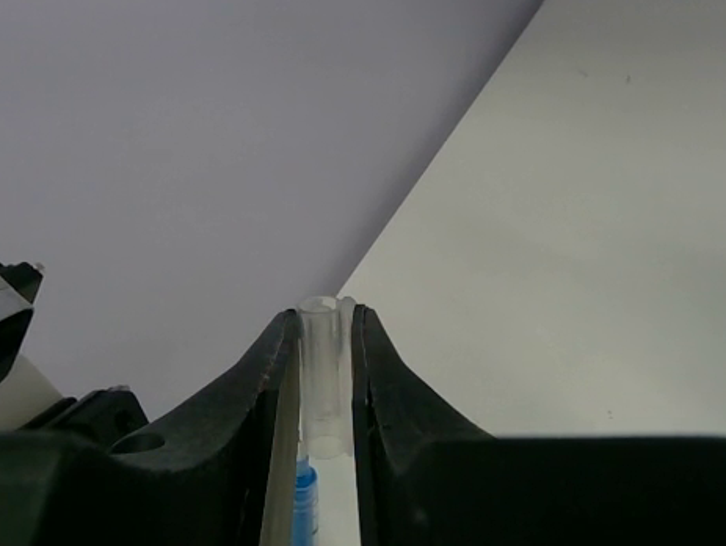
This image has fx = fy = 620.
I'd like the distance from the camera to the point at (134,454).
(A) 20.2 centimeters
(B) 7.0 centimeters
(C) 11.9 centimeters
(B) 7.0 centimeters
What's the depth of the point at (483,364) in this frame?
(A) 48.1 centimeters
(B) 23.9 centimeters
(A) 48.1 centimeters
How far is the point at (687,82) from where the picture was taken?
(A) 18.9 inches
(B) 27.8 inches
(A) 18.9 inches
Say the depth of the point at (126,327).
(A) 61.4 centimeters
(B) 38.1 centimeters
(A) 61.4 centimeters
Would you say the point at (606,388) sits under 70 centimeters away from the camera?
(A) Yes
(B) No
(A) Yes
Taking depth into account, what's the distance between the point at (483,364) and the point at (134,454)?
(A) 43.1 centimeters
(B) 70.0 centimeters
(A) 43.1 centimeters
